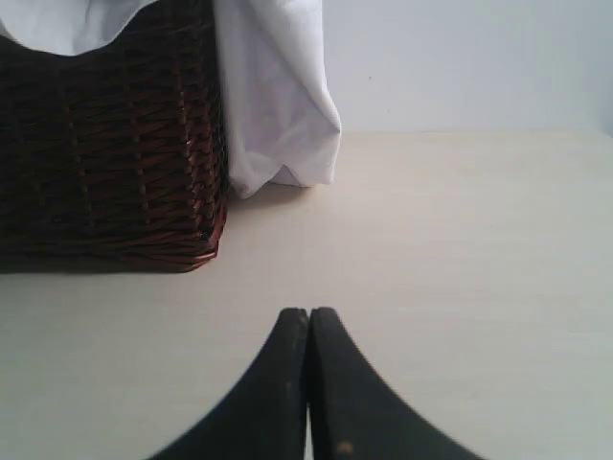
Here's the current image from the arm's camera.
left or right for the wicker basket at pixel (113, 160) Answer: Left.
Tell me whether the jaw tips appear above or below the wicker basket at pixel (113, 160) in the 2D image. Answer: Below.
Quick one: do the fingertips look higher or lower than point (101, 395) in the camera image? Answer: Higher.
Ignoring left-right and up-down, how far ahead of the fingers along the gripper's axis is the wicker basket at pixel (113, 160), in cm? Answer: 24.2 cm forward.
